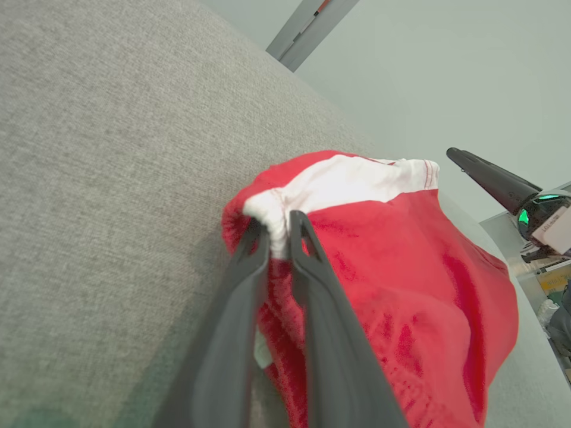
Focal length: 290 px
What's the camera-distance offset of the point at (406,245) beyond the point at (142,305)? Reply in plain English. -> Approximately 11.5 cm.
What's the camera-distance offset of the point at (423,372) beyond the point at (9,401)? Reply in plain English. -> Approximately 5.4 cm.
What's the camera-distance offset of the point at (512,64) beyond the point at (111,248)? Reply in plain English. -> Approximately 51.6 cm.
What's the depth to the point at (413,49)? Reply in plain English. -> About 57.3 cm from the camera.
